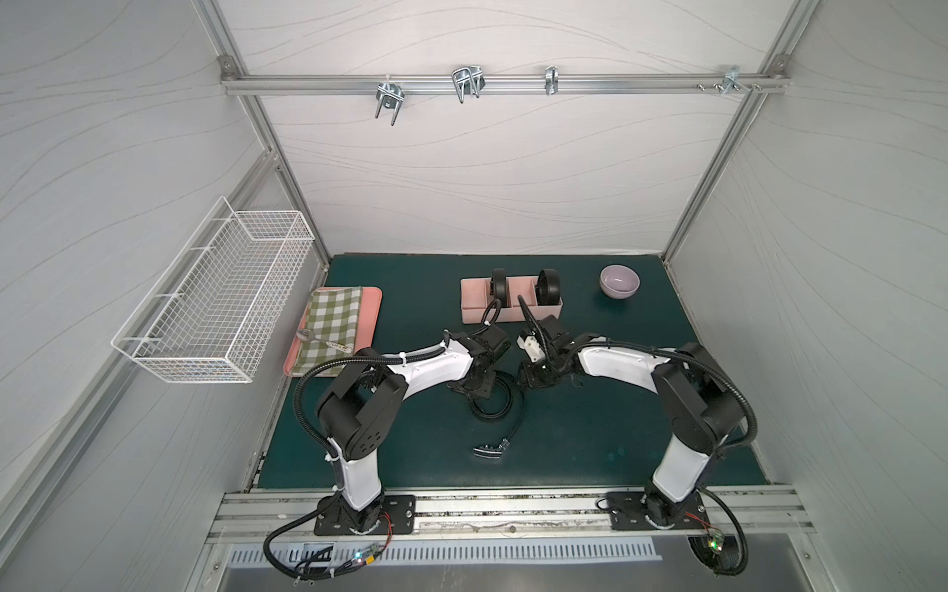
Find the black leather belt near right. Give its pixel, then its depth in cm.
(497, 287), 98.5 cm
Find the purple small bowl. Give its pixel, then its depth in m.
(616, 281), 1.138 m
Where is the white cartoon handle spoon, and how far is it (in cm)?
(305, 334), 100.1 cm
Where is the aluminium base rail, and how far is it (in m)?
(254, 514), 0.761 m
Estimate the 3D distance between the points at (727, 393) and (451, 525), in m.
0.578
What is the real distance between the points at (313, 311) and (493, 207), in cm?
63.0
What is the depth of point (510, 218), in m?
1.165
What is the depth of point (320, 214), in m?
1.122
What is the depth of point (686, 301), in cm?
118.1
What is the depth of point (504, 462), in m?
0.836
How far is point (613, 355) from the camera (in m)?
0.623
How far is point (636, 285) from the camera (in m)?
1.088
